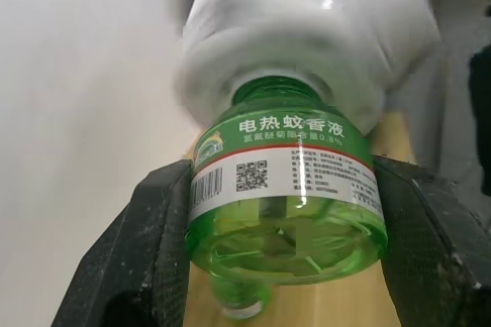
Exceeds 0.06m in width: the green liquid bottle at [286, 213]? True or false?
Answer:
False.
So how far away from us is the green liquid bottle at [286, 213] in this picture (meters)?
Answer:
0.069m.
